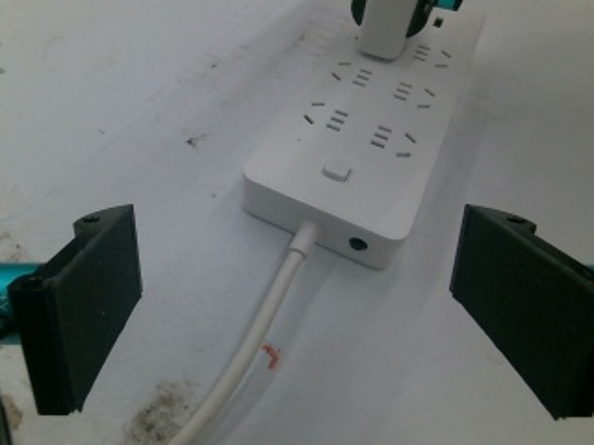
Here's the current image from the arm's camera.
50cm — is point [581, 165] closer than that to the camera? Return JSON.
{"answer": true}
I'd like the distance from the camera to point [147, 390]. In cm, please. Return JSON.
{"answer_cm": 16.7}
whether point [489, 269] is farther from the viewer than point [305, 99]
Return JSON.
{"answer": false}
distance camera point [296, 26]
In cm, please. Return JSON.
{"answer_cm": 32.1}
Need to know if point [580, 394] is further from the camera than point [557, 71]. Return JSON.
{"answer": false}
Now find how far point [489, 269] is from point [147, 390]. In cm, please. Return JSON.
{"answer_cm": 14.3}
